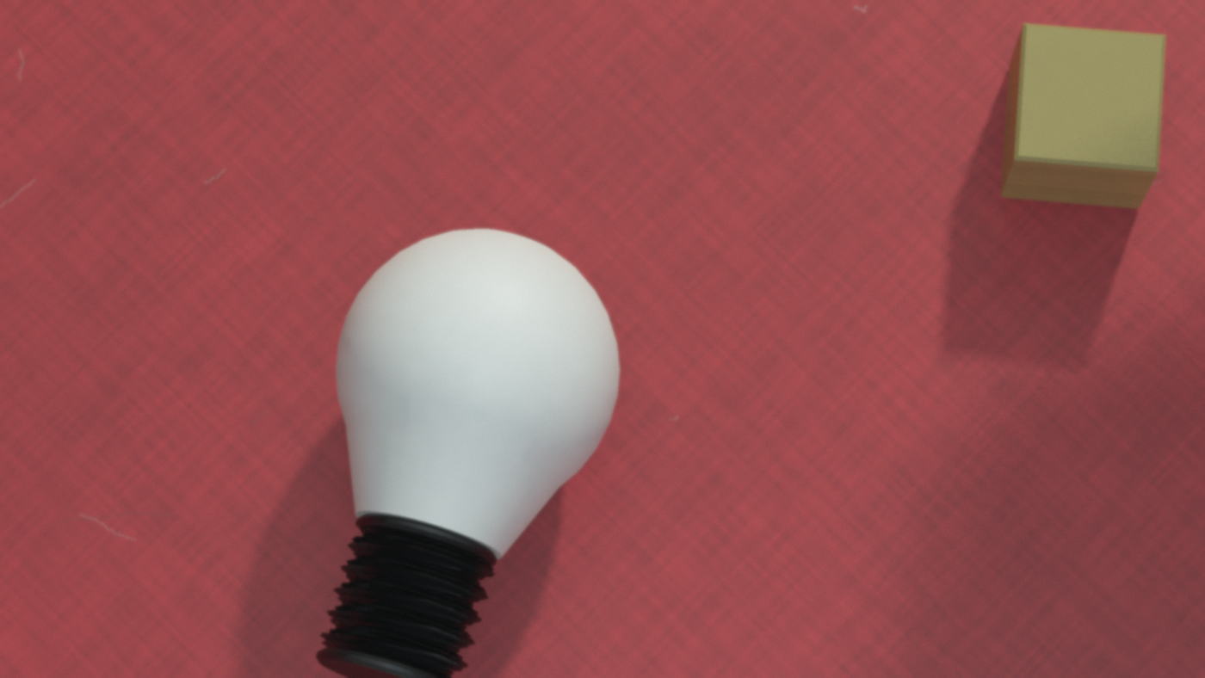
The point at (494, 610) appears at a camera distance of 662 mm.
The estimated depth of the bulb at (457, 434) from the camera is 625 mm.
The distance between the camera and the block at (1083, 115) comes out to 657 mm.
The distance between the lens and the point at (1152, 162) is 655 mm.
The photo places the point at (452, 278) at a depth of 629 mm.
